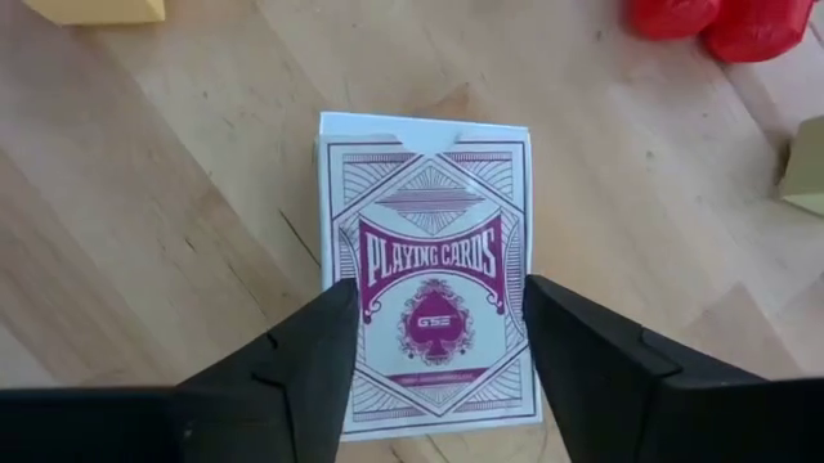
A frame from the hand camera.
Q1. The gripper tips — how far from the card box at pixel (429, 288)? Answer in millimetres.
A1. About 18 mm straight-line.

